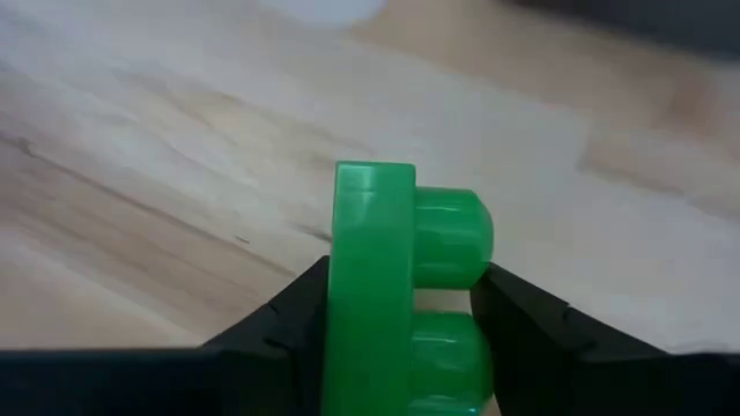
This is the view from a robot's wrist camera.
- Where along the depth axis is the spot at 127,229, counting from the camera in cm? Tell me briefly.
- The depth of the spot at 127,229 is 14.7 cm.
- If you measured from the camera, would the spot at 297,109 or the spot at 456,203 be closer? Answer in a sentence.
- Between the spot at 297,109 and the spot at 456,203, the one that comes first in depth is the spot at 456,203.
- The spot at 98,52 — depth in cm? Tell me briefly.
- The spot at 98,52 is at a depth of 16.9 cm.
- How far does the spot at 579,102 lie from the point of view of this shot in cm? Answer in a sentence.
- In camera coordinates, the spot at 579,102 has a depth of 14.5 cm.
